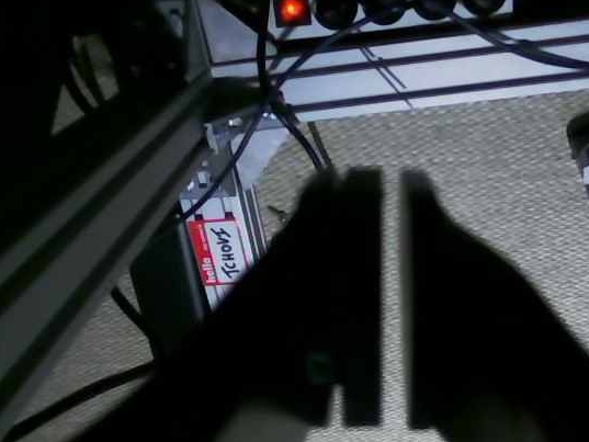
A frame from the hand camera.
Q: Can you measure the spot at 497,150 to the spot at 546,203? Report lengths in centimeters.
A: The distance is about 8.6 centimeters.
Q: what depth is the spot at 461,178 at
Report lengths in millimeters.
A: Estimated at 627 millimeters.
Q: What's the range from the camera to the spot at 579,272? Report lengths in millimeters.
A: The depth is 662 millimeters.
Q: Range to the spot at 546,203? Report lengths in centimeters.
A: The camera is 63.1 centimeters from the spot at 546,203.
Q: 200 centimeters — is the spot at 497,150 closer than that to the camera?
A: Yes.
